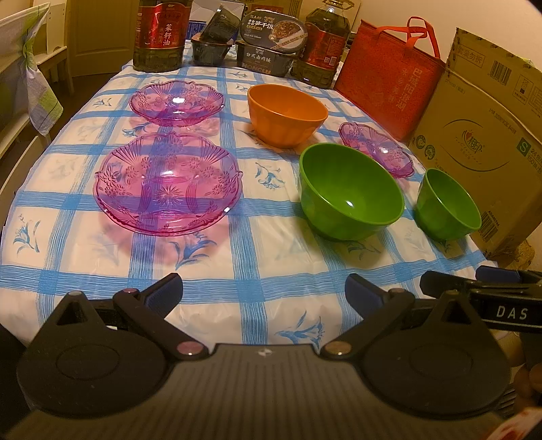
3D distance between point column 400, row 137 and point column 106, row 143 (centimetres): 73.7
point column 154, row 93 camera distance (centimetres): 45.1
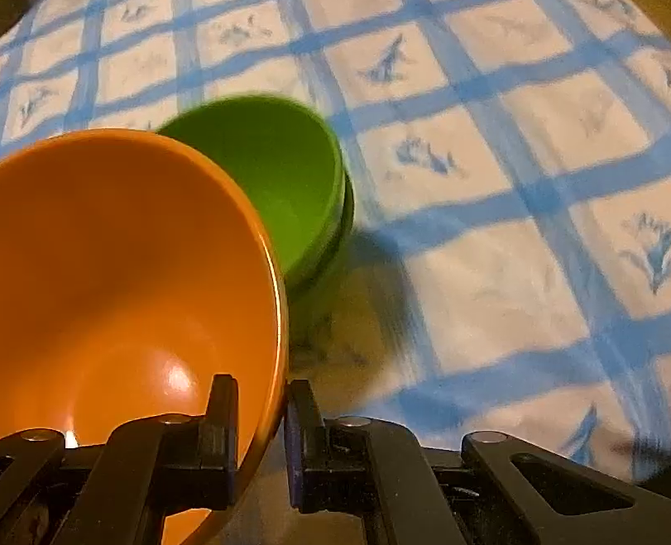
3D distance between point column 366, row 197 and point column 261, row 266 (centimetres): 27.6
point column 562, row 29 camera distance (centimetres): 47.8
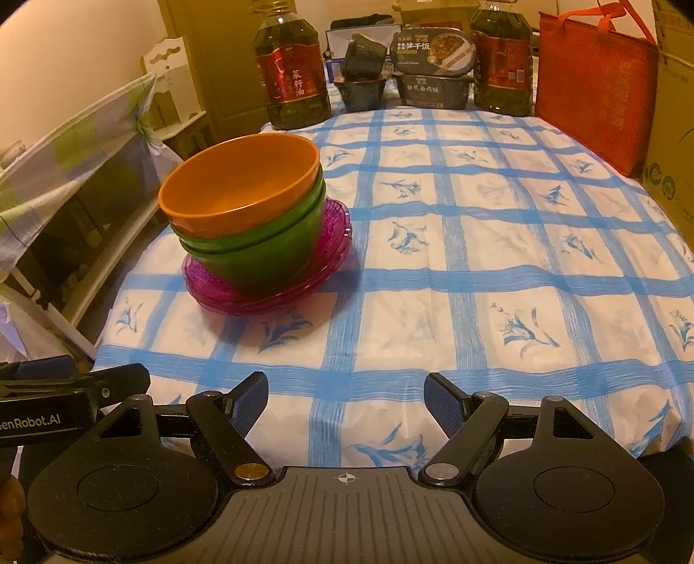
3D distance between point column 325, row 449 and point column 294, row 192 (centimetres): 19.7
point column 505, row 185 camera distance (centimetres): 41.4
